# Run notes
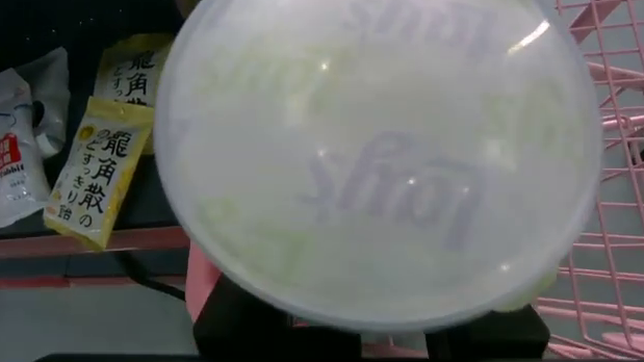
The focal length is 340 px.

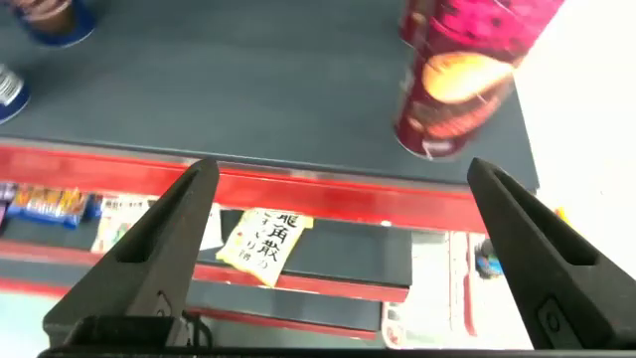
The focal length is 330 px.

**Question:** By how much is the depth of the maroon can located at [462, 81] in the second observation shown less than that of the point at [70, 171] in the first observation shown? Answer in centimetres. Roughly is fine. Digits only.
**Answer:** 27

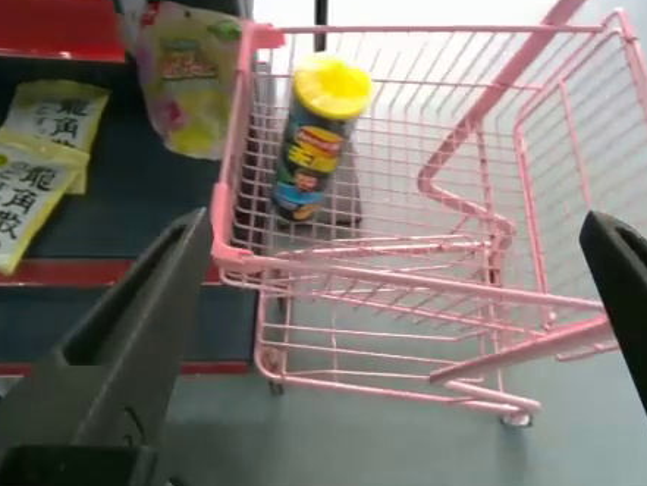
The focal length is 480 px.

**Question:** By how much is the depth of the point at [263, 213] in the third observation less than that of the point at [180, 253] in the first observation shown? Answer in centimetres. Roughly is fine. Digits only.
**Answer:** 30

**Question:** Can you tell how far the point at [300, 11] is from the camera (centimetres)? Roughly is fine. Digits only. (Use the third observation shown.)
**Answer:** 159

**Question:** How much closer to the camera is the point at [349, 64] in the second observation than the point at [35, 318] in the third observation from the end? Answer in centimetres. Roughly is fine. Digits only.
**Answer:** 76

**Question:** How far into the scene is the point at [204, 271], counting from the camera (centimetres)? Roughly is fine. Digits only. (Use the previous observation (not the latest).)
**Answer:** 65

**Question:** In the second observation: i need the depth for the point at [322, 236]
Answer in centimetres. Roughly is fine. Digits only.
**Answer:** 65

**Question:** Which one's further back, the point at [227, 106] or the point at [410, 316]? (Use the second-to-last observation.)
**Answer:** point at [410, 316]

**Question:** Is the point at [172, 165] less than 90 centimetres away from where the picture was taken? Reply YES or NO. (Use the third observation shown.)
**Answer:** YES

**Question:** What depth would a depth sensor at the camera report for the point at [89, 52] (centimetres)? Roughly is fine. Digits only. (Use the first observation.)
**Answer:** 54

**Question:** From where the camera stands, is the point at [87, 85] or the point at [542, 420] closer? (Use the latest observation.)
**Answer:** point at [87, 85]

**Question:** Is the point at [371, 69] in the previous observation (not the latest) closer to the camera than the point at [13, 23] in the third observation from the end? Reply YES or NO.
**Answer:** YES

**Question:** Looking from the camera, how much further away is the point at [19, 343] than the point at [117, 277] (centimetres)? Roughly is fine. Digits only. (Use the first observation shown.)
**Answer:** 15

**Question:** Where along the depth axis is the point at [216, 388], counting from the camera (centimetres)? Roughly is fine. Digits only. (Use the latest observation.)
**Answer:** 109

